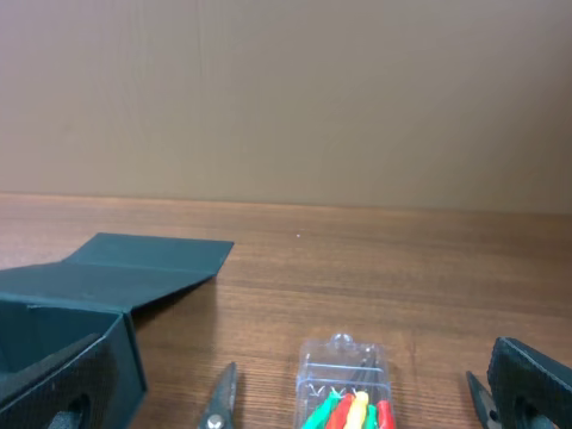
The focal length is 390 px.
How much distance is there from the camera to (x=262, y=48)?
0.552 meters

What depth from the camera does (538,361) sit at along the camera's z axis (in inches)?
2.98

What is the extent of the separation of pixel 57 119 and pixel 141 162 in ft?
0.484

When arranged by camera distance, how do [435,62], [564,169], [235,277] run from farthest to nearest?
[564,169]
[435,62]
[235,277]

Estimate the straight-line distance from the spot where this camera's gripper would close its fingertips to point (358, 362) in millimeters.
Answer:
245

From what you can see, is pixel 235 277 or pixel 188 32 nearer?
pixel 235 277

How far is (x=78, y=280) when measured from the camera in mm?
379

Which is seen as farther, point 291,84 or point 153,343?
point 291,84

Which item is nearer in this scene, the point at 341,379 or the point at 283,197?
the point at 341,379

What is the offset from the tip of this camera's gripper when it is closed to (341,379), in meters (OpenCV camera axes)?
(0.040, 0.096, 0.209)

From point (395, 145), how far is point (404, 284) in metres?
0.239

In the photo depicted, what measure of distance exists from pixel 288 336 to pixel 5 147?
2.038 ft

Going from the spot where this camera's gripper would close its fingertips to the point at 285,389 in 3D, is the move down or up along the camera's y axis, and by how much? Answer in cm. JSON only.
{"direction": "down", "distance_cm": 10.8}

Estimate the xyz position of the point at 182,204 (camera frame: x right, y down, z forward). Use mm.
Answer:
(-172, -17, 658)

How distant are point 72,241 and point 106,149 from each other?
18.0 cm

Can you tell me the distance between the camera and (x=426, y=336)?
14.33 inches

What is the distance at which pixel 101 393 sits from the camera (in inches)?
3.60

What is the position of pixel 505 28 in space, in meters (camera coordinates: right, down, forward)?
(0.293, -0.248, 0.496)

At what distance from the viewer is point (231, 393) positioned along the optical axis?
30.0 centimetres

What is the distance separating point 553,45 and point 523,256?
28.6cm

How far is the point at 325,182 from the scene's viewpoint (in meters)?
0.630

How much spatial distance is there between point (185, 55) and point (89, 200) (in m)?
0.301

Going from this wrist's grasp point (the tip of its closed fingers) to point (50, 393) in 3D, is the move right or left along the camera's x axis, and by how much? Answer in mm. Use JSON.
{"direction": "left", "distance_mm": 48}

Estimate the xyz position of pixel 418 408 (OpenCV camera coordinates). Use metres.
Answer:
(0.104, 0.151, 0.295)

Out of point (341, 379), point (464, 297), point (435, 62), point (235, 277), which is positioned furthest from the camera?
point (435, 62)

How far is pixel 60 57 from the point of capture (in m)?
0.599

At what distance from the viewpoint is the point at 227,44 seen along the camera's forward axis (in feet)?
1.826
